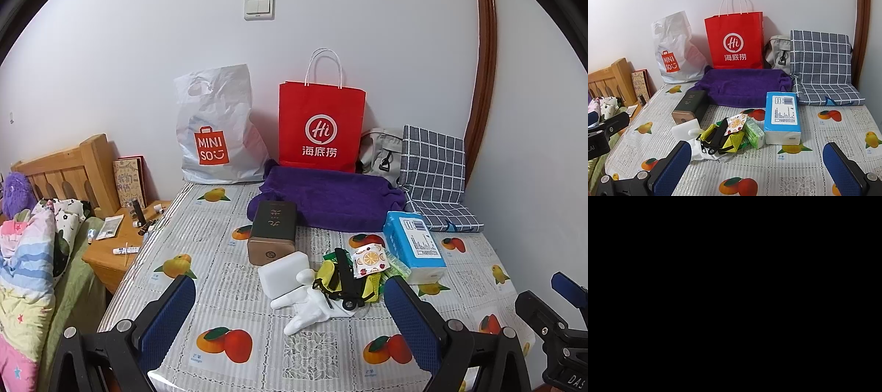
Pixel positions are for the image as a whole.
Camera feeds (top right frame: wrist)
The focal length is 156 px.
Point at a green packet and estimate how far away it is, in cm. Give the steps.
Location: (754, 133)
Opposite edges: (744, 123), (763, 146)
Apparent size = √((763 − 744)² + (146 − 123)²) = 30 px
Actual size ≈ 7.2 cm
Distance = focal length × actual size ÷ apparent size = 156 × 7.2 ÷ 30 = 37.4 cm
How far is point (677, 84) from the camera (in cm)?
66.6
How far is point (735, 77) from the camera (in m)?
0.66
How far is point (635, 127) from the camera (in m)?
0.43
